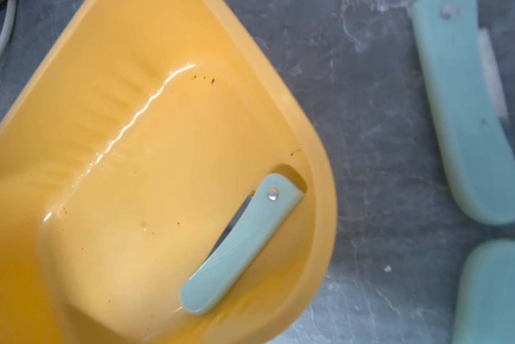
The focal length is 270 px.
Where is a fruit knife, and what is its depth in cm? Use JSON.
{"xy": [240, 245], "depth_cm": 15.6}
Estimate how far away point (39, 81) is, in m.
0.163
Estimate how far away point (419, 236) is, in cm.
12.8
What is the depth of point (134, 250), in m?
0.198
